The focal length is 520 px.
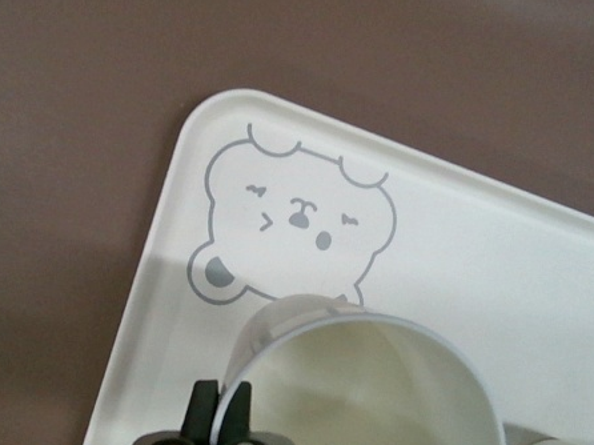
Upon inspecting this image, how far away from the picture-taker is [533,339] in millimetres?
298

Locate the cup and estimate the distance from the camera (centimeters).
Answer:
[381, 397], 20.0 centimeters

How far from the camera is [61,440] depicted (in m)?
0.232

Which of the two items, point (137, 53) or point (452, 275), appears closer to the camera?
point (137, 53)

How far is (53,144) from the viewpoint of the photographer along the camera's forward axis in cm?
23.2

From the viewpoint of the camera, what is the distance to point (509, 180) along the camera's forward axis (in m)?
0.298

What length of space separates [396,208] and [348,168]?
0.033 m

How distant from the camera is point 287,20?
264 millimetres

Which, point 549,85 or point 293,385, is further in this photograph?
point 549,85

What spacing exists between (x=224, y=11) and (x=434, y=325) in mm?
195

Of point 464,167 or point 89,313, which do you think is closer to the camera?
point 89,313

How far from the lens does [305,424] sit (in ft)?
0.699

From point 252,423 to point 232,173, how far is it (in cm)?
11.5

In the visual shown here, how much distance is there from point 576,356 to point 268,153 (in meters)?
0.212

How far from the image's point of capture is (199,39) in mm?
251

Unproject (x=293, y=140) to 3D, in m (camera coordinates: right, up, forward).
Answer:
(-0.002, 0.041, 0.259)

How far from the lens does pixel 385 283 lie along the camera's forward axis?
273mm

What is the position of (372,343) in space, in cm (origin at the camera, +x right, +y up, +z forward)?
(3.0, -4.9, 21.0)
